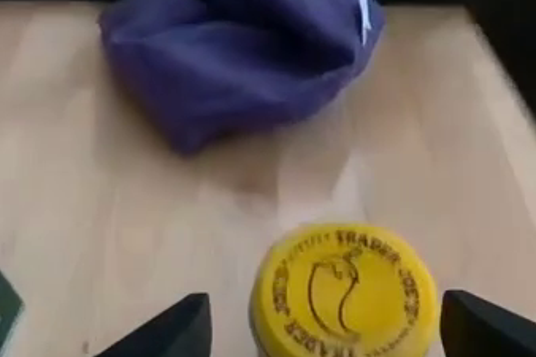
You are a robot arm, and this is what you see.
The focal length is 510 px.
Operator: Depth reading at the yellow-lidded jar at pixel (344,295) (centimeters)? Answer in JSON.
Robot: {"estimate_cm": 13.4}
Operator: The yellow-lidded jar, left or right of the fingertips, and how much (centimeters)? Answer in JSON. Use signs: + is left.
Robot: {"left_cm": -0.8}
